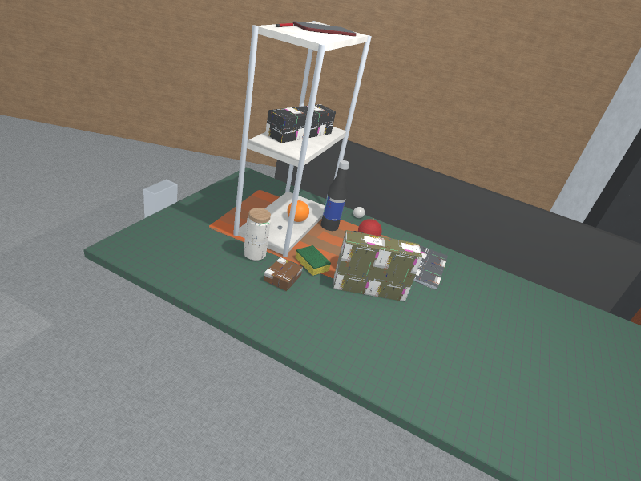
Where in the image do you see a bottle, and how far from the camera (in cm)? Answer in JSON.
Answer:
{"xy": [336, 199], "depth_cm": 133.5}

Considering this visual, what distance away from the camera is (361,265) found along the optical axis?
1.11 m

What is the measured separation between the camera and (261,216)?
113.0 centimetres

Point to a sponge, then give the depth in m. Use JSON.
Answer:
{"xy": [312, 260], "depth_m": 1.196}

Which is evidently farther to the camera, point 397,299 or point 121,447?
point 121,447

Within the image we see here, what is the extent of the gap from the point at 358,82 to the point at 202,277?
0.71 metres

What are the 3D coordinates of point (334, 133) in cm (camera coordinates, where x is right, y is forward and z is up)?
(4.3, 130.9, 32.7)

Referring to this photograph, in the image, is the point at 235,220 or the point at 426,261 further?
the point at 426,261

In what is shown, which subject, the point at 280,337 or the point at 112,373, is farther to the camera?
the point at 112,373

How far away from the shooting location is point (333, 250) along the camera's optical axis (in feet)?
4.29

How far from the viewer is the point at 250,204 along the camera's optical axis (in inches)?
56.78

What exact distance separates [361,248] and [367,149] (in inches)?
29.48

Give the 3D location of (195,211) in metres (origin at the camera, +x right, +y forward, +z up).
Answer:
(-0.394, 1.347, 0.092)

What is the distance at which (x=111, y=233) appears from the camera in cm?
269.5

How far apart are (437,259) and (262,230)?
0.58 metres

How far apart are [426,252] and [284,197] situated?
0.52 m

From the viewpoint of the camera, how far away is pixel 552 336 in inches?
45.89

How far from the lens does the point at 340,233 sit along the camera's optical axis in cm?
139.8

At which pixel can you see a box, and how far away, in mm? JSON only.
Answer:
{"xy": [294, 123], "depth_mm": 1158}

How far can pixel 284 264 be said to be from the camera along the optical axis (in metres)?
1.15
